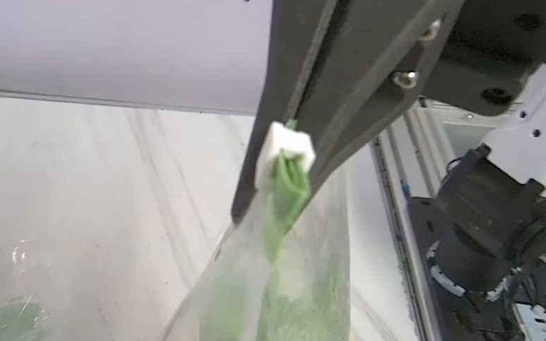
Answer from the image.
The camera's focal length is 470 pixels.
How much more distant from the viewpoint is the spot at column 104, row 172 than the spot at column 434, row 51?
(1) 4.8 in
(2) 9.2 in
(3) 17.9 in
(4) 2.5 in
Answer: (3)
Nearer to camera: the spot at column 528, row 174, or the spot at column 79, row 145?
(1) the spot at column 79, row 145
(2) the spot at column 528, row 174
Answer: (2)
How far are the spot at column 104, row 172 and the spot at column 195, row 6 from each other?
(1) 5.6 in
(2) 19.7 in
(3) 10.5 in
(4) 37.0 in
Answer: (3)
Distance from the spot at column 11, row 69 to the spot at column 528, row 174?
(1) 18.7 in
(2) 28.5 in
Answer: (2)
As seen in the photo, which lies farther from the camera: the spot at column 179, row 216 or the spot at column 195, row 6?
(1) the spot at column 195, row 6
(2) the spot at column 179, row 216
Answer: (1)
How far into the scene is the spot at column 11, row 69, counting from the camera?
(1) 28.9 in
(2) 73.4 in
(3) 46.0 in
(4) 18.1 in
Answer: (1)
